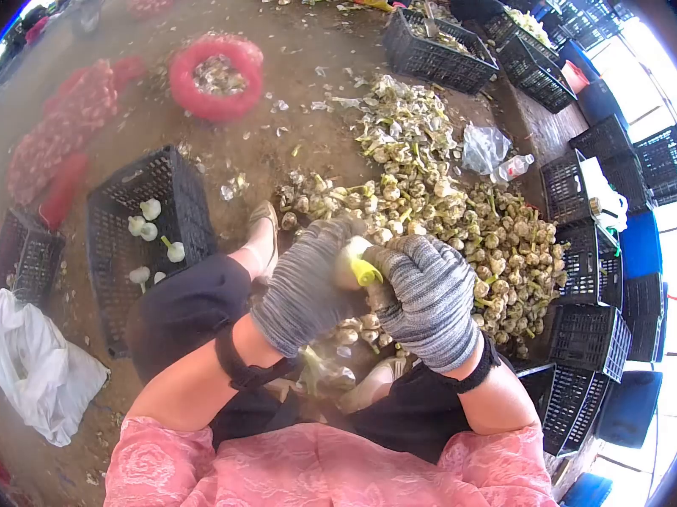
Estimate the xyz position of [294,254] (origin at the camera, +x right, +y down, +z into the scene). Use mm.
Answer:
(-37, 1, 219)

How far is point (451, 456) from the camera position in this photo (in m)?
0.276

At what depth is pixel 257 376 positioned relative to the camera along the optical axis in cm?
20.6

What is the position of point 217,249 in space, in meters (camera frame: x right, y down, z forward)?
(-0.314, -0.013, 0.632)

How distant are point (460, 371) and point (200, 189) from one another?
72.1 cm

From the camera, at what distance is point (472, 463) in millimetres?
200

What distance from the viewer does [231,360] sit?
19.5 centimetres

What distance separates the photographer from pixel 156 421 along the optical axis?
0.169 m

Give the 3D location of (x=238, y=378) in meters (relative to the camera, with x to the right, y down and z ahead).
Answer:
(-0.087, 0.109, 0.197)

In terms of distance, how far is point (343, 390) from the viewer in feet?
2.005

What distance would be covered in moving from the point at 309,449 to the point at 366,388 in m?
0.339

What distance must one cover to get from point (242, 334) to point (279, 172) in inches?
23.33

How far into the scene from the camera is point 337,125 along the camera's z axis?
2.546ft

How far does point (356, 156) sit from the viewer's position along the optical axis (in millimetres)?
754

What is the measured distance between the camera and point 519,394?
21.0 cm
